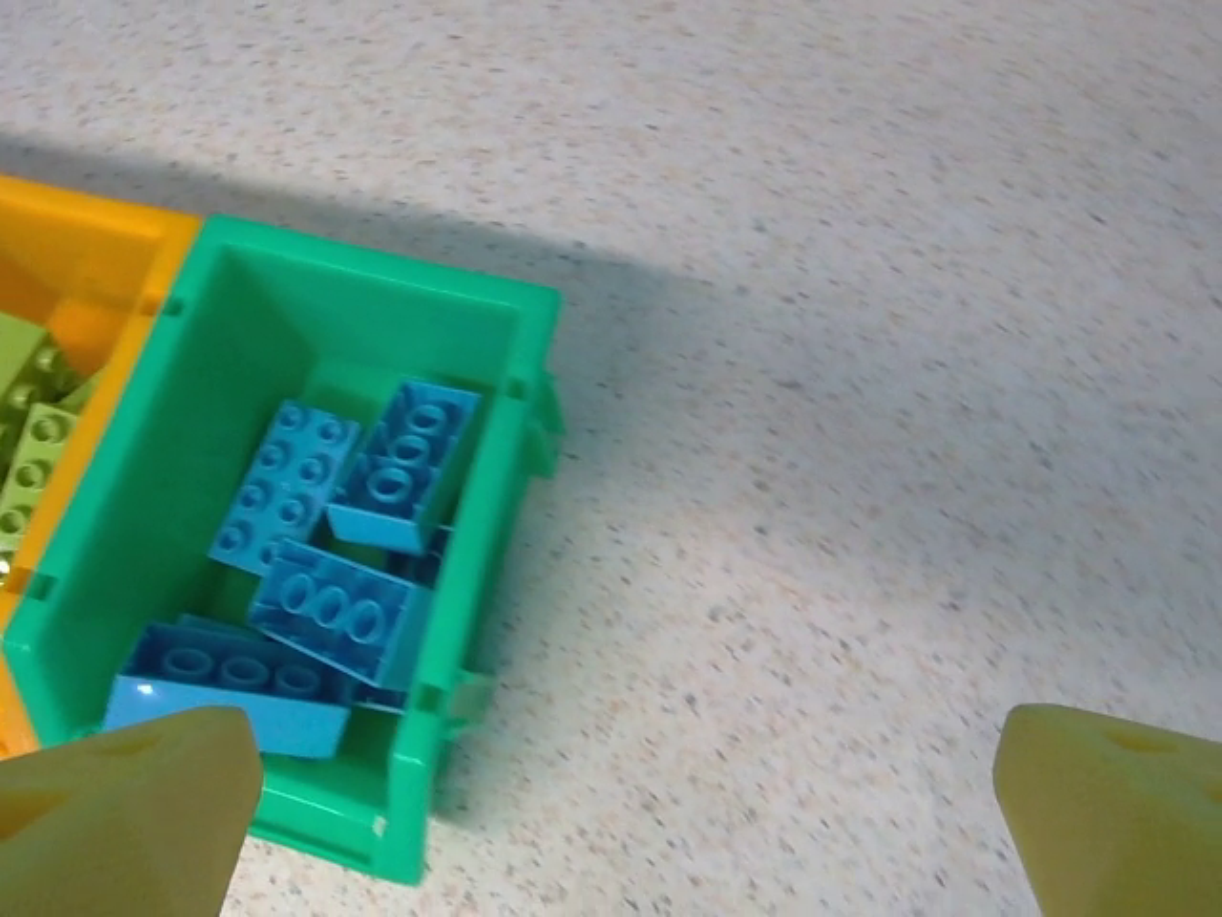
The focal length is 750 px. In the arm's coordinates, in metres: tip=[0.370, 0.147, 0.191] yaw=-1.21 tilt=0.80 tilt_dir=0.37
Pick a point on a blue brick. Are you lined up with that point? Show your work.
Blue brick: at (180, 669)
Spot straight below the gripper: (629, 734)
Offset right in the image ~ -0.134 m
Offset up in the image ~ 0.019 m
Image right, in the arm's axes = (cos(yaw), sin(yaw)) = (cos(-1.21), sin(-1.21)) = (0.353, -0.936)
Image up, in the arm's axes = (-sin(yaw), cos(yaw)) = (0.936, 0.353)
Move = offset right * image right + offset up * image up = -0.134 * (0.353, -0.936) + 0.019 * (0.936, 0.353) = (-0.030, 0.132) m
Goal = tip + move = (0.370, 0.147) + (-0.030, 0.132) = (0.340, 0.279) m
Distance to move = sqrt((-0.030)**2 + 0.132**2) = 0.135 m
Lined up (within 0.02 m)? 0.135 >= 0.02, so no
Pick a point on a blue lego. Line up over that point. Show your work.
Blue lego: at (294, 472)
Spot straight below the gripper: (629, 734)
Offset right in the image ~ -0.120 m
Offset up in the image ~ 0.089 m
Image right, in the arm's axes = (cos(yaw), sin(yaw)) = (cos(-1.21), sin(-1.21)) = (0.353, -0.936)
Image up, in the arm's axes = (-sin(yaw), cos(yaw)) = (0.936, 0.353)
Move = offset right * image right + offset up * image up = -0.120 * (0.353, -0.936) + 0.089 * (0.936, 0.353) = (0.041, 0.144) m
Goal = tip + move = (0.370, 0.147) + (0.041, 0.144) = (0.411, 0.291) m
Distance to move = sqrt(0.041**2 + 0.144**2) = 0.150 m
Lined up before the move (within 0.02 m)? 0.150 >= 0.02, so no
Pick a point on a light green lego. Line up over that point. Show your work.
Light green lego: at (48, 428)
Spot straight below the gripper: (629, 734)
Offset right in the image ~ -0.194 m
Offset up in the image ~ 0.097 m
Image right, in the arm's axes = (cos(yaw), sin(yaw)) = (cos(-1.21), sin(-1.21)) = (0.353, -0.936)
Image up, in the arm's axes = (-sin(yaw), cos(yaw)) = (0.936, 0.353)
Move = offset right * image right + offset up * image up = -0.194 * (0.353, -0.936) + 0.097 * (0.936, 0.353) = (0.022, 0.216) m
Goal = tip + move = (0.370, 0.147) + (0.022, 0.216) = (0.392, 0.363) m
Distance to move = sqrt(0.022**2 + 0.216**2) = 0.217 m
Lined up before the move (within 0.02 m)? 0.217 >= 0.02, so no
